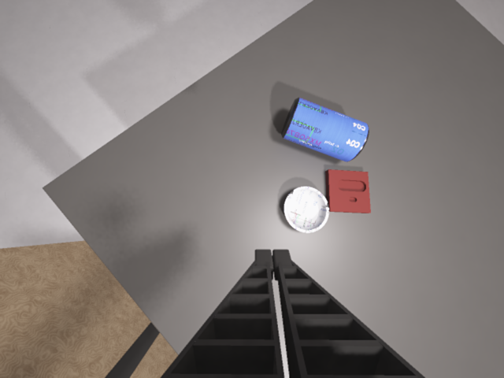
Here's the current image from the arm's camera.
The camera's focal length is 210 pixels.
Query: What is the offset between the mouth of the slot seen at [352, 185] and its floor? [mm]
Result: Roughly 6 mm
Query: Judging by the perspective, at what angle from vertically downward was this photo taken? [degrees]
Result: Roughly 12 deg
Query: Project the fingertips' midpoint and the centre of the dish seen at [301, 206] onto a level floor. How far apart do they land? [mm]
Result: Roughly 105 mm
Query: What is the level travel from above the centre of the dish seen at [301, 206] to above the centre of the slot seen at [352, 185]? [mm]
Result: Roughly 93 mm
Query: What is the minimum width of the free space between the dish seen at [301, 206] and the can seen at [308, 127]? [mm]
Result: Roughly 61 mm
